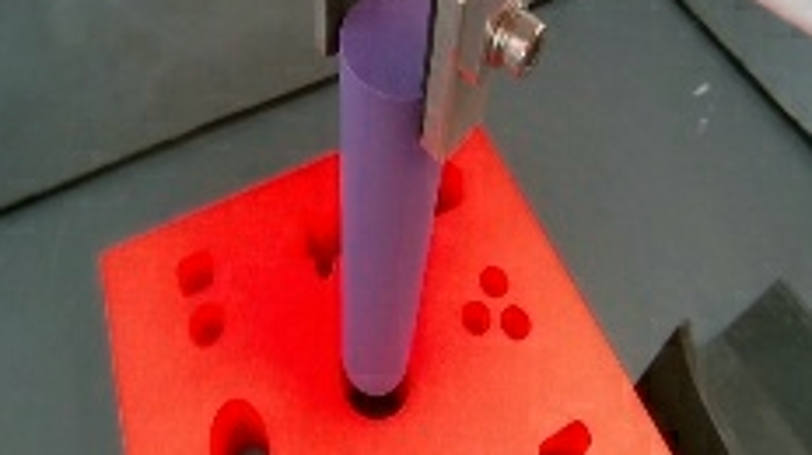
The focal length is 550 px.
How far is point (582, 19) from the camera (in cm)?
47.5
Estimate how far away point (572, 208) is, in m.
0.378
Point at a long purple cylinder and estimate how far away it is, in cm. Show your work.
Pixel: (386, 183)
Endpoints: (344, 192), (435, 192)
Size in pixels = 435 - 344 = 91 px
Real size ~ 2.7 cm
Distance = focal length * real size / size in pixels = 550 * 2.7 / 91 = 16.3 cm
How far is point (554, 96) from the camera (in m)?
0.430
